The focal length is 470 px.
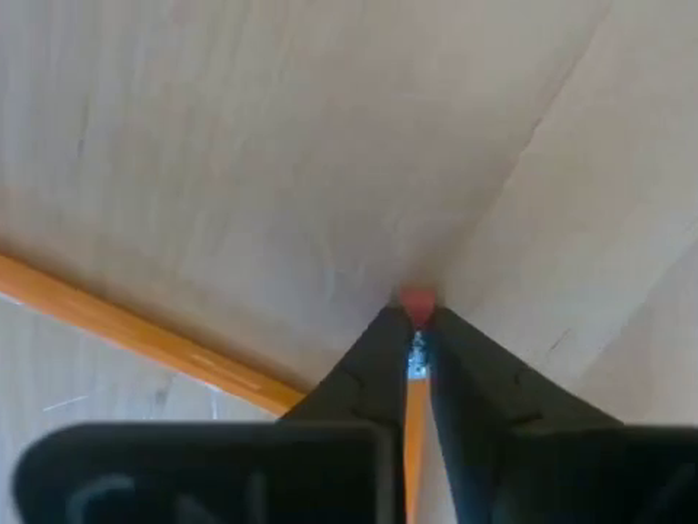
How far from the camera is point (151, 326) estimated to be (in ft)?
0.327

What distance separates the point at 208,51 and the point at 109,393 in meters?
0.076

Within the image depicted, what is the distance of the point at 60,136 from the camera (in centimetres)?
8.2

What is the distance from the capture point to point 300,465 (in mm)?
35

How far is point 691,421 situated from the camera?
12.0 cm

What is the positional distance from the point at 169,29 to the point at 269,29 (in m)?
0.016

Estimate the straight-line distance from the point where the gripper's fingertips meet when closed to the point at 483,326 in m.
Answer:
0.017

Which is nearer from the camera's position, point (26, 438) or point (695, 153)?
point (695, 153)

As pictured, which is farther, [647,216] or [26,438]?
[26,438]

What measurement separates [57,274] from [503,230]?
0.290 ft

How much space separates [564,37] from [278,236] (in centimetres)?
6.1

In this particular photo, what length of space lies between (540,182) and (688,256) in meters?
0.040

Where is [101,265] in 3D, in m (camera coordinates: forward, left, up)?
(0.093, 0.048, -0.001)

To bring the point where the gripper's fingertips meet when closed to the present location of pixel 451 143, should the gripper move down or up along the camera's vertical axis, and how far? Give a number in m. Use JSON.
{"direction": "up", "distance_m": 0.040}

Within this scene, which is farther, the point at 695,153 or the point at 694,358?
the point at 694,358

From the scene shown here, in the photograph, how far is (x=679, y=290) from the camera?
10.2 centimetres

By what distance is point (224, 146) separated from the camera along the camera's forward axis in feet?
0.274

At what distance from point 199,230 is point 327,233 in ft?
0.079

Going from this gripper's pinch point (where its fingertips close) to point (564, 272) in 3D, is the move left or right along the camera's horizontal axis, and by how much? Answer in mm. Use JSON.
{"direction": "right", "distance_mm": 31}

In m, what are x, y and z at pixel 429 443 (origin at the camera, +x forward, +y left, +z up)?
(0.118, -0.020, -0.045)

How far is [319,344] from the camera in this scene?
10.4cm

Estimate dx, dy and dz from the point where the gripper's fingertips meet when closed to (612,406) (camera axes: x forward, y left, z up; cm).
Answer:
(0.8, -5.2, -1.8)

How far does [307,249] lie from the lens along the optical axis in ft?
0.306

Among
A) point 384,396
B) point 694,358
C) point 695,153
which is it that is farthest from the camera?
point 694,358

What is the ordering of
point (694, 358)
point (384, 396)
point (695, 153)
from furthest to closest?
1. point (694, 358)
2. point (695, 153)
3. point (384, 396)

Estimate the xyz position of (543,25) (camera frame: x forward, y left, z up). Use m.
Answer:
(0.077, -0.032, 0.039)

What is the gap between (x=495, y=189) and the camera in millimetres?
89
